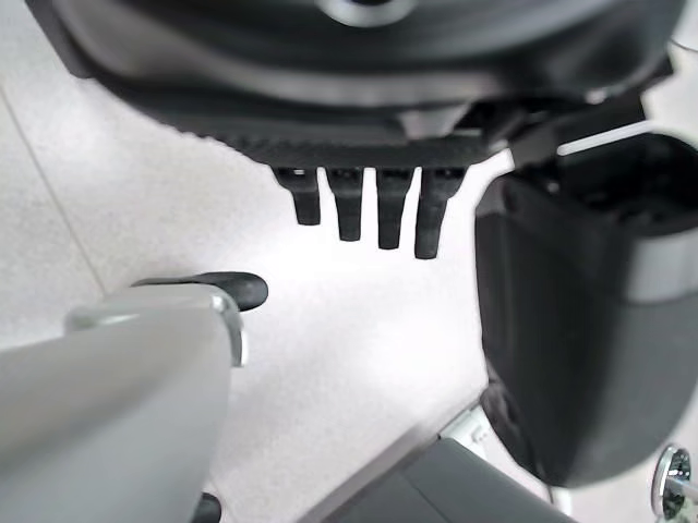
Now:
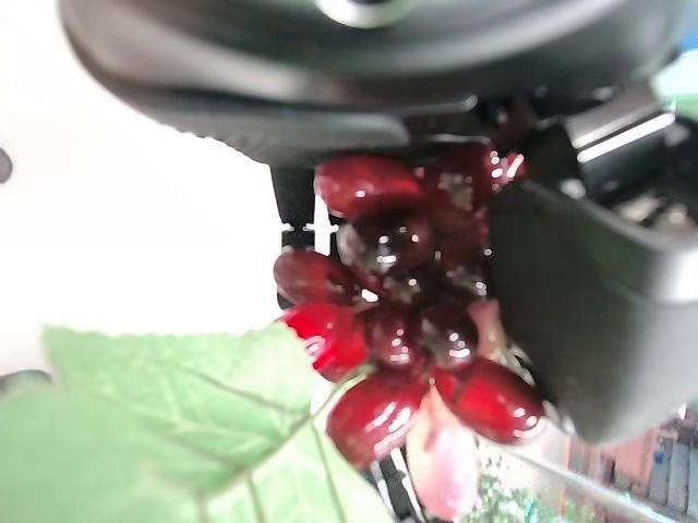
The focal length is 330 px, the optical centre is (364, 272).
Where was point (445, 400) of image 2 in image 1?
out of view
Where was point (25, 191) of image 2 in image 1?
[290, 296]
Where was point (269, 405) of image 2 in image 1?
out of view
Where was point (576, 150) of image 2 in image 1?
moved
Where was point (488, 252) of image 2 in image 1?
moved
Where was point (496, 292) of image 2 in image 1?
moved
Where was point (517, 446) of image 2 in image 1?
out of view
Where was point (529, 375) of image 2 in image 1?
moved
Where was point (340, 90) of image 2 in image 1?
moved
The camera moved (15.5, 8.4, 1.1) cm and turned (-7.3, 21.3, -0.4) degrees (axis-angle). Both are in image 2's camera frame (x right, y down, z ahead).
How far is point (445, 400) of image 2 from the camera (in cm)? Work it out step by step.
Same point in image 1: out of view, so can't triangulate
Depth by eye ≈ 7.6 cm
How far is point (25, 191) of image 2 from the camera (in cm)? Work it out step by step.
Same point in image 1: (290, 296)
Lens distortion: small
With the camera's turn undone = (290, 296) rotated by (7.3, -21.3, 0.4) degrees = (142, 253)
Shift in x = 142 - 25 = 117 px
Pixels from centre = 142 - 364 = -222 px
Depth = (focal length × move right - pixels from centre × move ahead) / shift = (330 × 15.5 - (-222) × 1.1) / 117 = (5115 - (-244.2)) / 117 = 5359.2 / 117 = 45.8 cm
